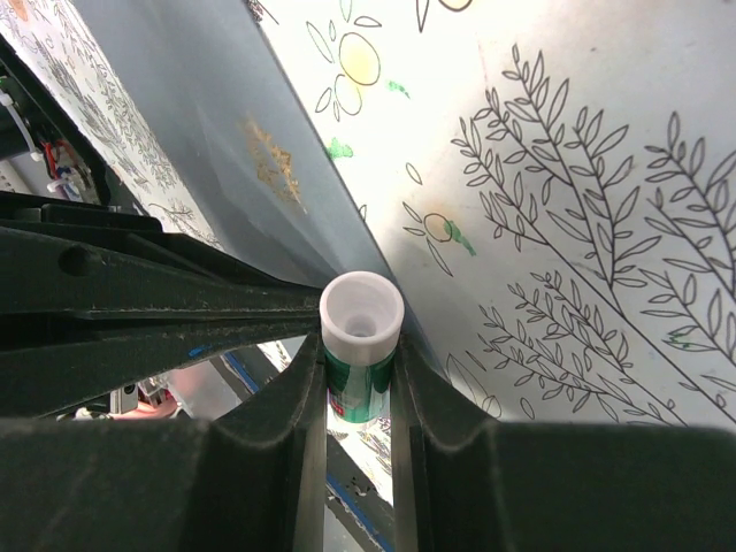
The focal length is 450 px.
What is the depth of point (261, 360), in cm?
28.2
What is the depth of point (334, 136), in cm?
12.2
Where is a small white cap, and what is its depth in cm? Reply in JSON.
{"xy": [361, 305], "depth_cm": 11.3}
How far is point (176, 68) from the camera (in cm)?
16.1
